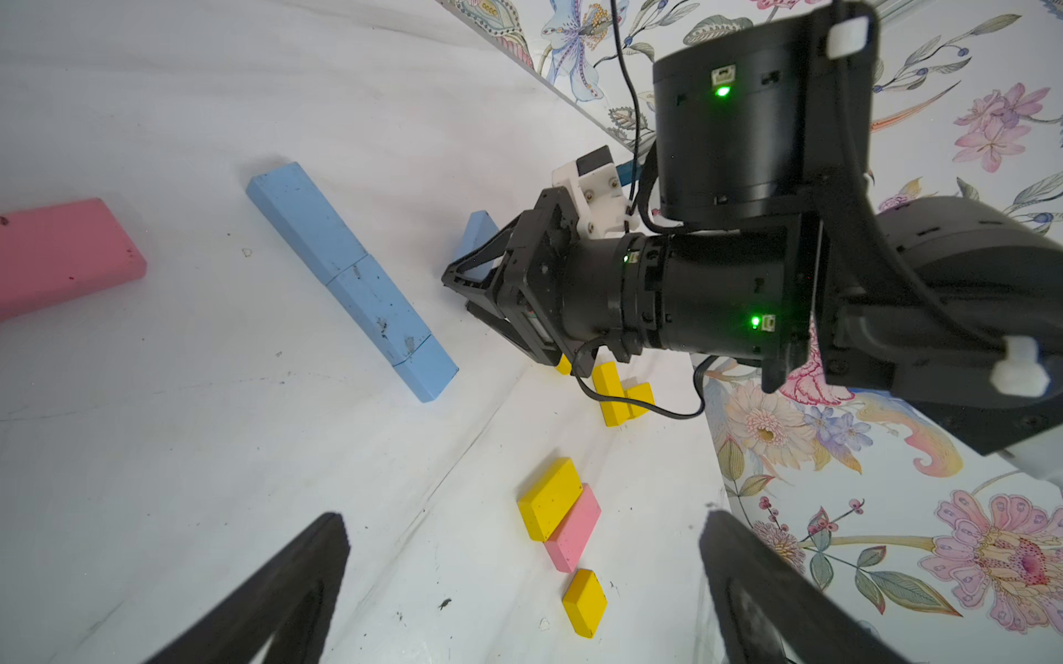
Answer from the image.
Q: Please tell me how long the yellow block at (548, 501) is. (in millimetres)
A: 60
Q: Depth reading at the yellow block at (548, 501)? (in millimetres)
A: 284
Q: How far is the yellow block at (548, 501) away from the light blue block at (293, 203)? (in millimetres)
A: 250
